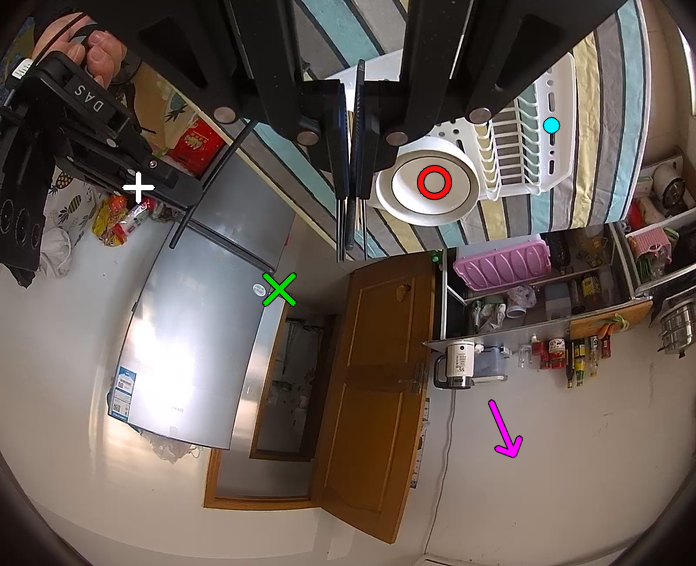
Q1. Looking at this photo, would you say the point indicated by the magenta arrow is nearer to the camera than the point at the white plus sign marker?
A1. No

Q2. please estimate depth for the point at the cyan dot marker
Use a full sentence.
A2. The camera sees the point at the cyan dot marker at a depth of 0.278 m.

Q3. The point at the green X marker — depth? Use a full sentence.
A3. From the viewpoint of this photo, the point at the green X marker is 3.085 m away.

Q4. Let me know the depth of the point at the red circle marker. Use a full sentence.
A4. The picture puts the point at the red circle marker at a depth of 0.393 m.

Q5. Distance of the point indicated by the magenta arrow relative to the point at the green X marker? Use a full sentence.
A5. In the real scene, the point at the green X marker and the point indicated by the magenta arrow are separated by 2.837 m, point to point.

